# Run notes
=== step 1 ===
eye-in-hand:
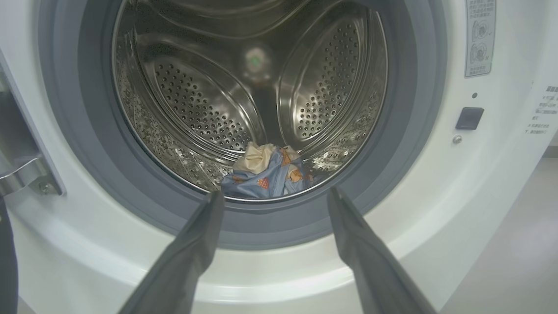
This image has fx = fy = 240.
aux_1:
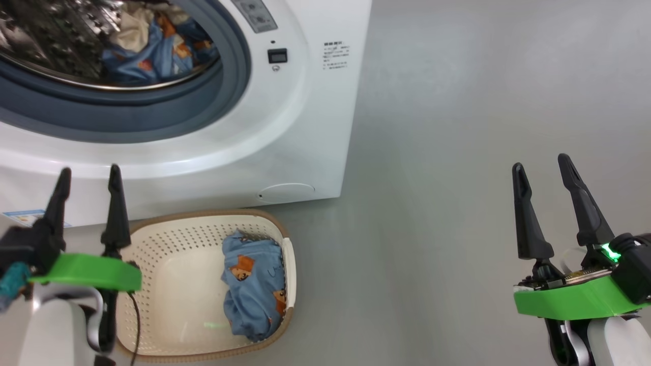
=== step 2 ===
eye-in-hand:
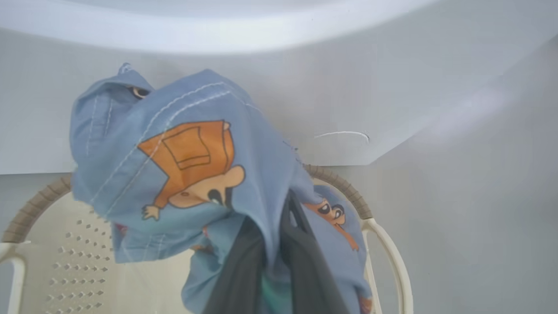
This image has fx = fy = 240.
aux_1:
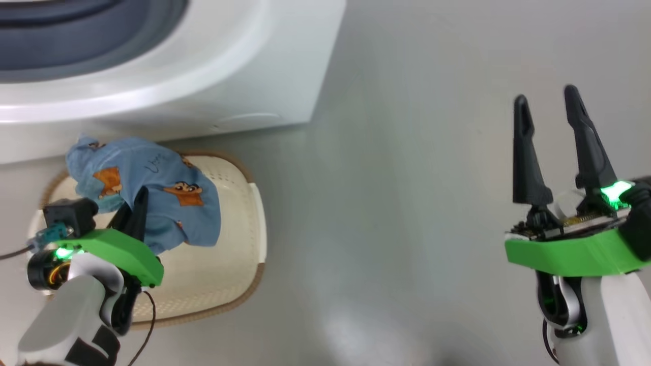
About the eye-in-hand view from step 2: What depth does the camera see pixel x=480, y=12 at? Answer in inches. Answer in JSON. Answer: {"answer_in": 6.3}
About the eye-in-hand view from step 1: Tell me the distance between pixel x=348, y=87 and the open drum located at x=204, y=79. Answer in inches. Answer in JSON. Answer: {"answer_in": 13.2}
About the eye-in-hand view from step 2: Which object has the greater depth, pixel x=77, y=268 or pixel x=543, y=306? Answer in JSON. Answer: {"answer": "pixel x=543, y=306"}
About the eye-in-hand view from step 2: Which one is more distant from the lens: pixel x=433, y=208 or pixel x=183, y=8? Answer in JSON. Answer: {"answer": "pixel x=433, y=208"}
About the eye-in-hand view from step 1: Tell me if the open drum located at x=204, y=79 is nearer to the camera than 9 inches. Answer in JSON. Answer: {"answer": false}
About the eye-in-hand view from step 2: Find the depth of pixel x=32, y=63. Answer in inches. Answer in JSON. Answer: {"answer_in": 5.7}
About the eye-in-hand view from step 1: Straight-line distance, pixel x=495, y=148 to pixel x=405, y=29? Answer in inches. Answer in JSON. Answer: {"answer_in": 6.0}
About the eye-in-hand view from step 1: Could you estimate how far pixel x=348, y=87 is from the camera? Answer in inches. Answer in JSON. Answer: {"answer_in": 23.1}
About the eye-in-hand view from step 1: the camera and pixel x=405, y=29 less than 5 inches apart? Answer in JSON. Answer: {"answer": false}
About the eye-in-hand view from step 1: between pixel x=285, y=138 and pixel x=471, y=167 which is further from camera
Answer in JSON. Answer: {"answer": "pixel x=285, y=138"}
